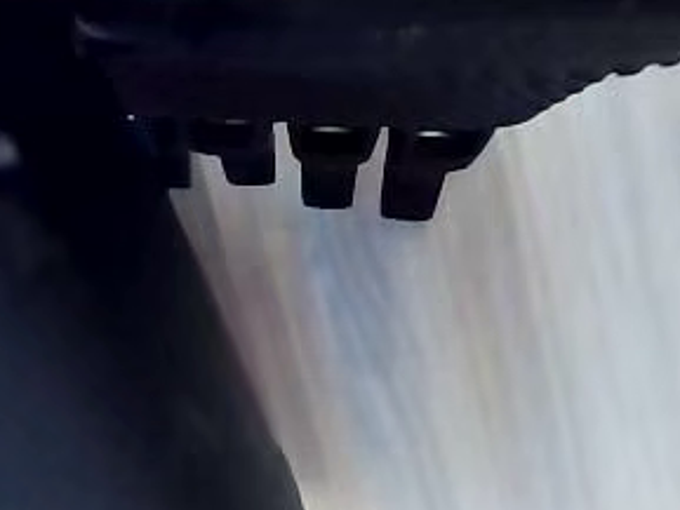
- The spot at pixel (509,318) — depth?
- It's about 0.212 m away.
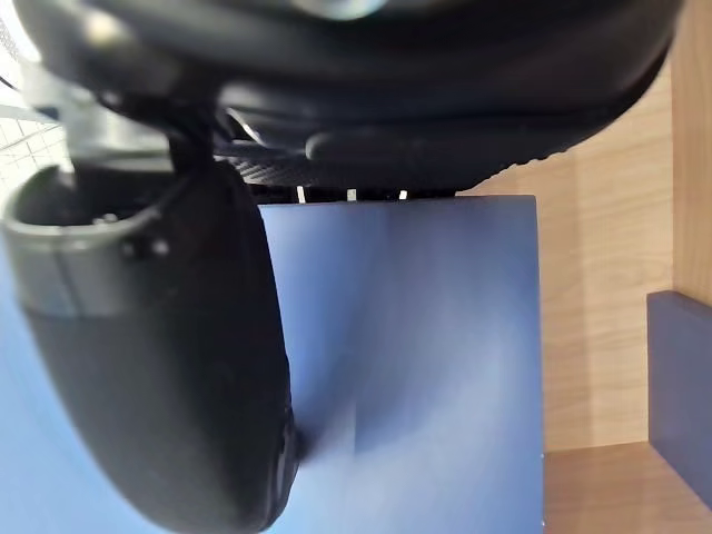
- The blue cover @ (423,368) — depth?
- It's about 0.097 m away.
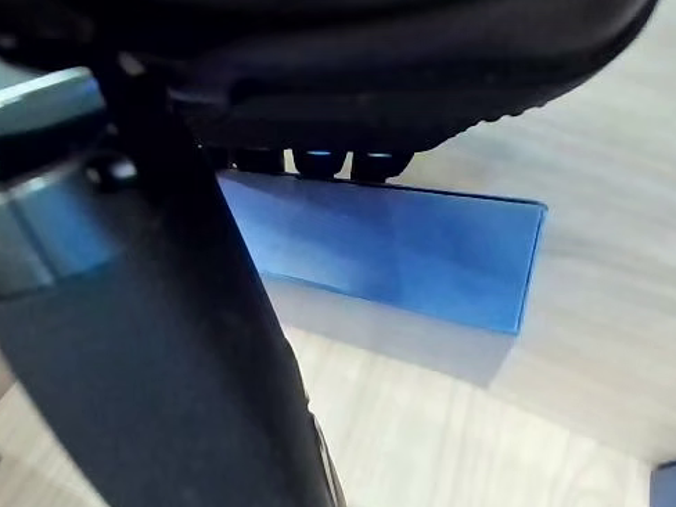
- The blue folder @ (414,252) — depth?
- It's about 0.111 m away.
